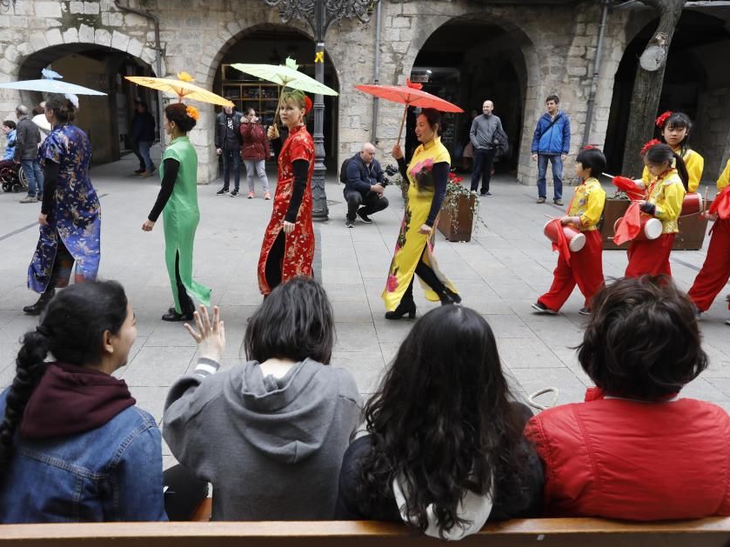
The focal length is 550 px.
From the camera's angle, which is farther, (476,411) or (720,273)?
(720,273)

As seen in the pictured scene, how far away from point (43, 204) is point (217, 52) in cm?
793

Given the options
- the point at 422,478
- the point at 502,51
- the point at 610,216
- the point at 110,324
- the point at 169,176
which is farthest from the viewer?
the point at 502,51

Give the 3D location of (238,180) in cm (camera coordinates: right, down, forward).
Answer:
(-242, -178, 1048)

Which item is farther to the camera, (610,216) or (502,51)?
(502,51)

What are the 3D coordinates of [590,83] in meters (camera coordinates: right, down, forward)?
(4.67, -3.96, 11.64)

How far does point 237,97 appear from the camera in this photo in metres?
15.1

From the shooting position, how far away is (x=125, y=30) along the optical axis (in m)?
10.6

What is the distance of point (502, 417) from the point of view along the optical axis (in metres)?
1.30

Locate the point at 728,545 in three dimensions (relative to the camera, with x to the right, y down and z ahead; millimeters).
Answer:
(869, 651, 1352)

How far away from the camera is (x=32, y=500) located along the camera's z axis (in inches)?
51.1

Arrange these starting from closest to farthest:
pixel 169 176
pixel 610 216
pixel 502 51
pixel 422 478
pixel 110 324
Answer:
pixel 422 478, pixel 110 324, pixel 169 176, pixel 610 216, pixel 502 51

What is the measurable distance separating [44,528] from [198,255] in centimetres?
528

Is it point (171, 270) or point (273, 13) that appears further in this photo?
point (273, 13)

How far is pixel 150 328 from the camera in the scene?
13.6 feet

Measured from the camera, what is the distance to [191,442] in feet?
4.68

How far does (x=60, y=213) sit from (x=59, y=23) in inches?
329

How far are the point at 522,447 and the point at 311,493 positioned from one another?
1.86 feet

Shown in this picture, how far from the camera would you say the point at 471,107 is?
58.4 ft

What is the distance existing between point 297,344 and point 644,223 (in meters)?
3.51

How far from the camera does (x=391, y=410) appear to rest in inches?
51.1

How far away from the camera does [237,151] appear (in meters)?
10.3

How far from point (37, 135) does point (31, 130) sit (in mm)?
118
